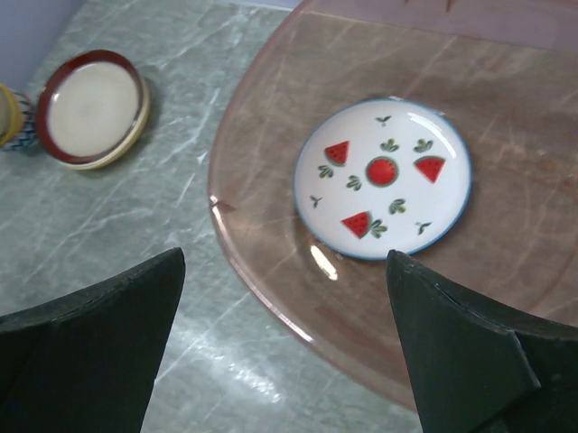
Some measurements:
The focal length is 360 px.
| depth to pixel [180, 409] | 42.7cm |
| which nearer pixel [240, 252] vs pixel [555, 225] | pixel [240, 252] |
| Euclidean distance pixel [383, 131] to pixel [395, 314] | 34.9cm |
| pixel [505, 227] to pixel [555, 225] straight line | 4.8cm |
